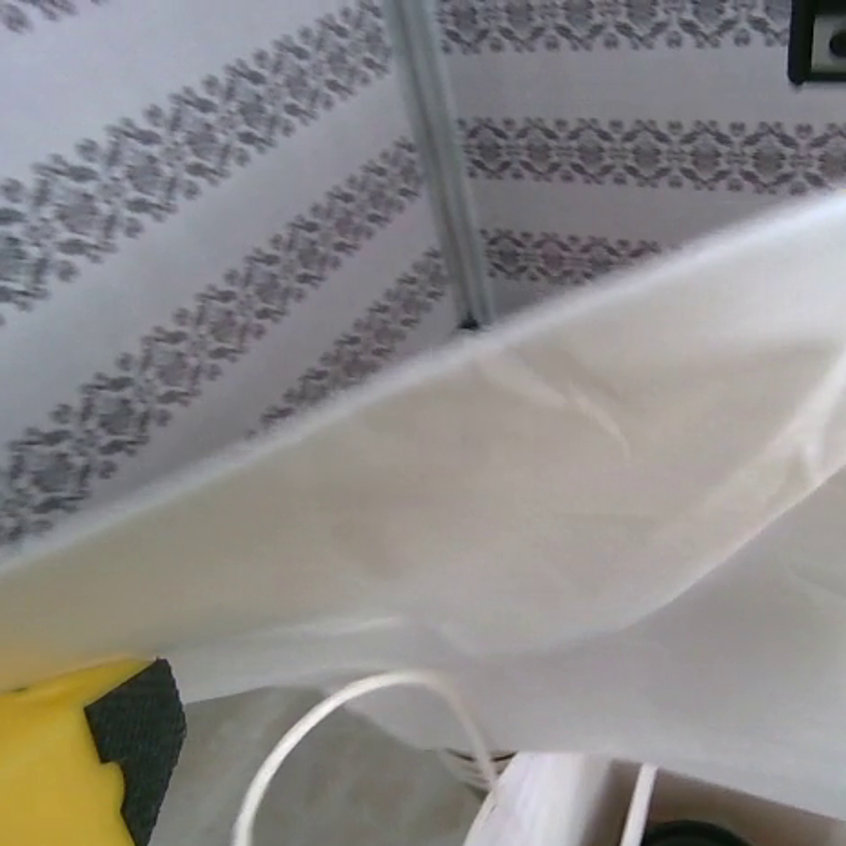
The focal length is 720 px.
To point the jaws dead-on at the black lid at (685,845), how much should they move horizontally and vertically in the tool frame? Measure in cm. 8 cm to the right; 25 cm down
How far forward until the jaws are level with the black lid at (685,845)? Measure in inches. 6 in
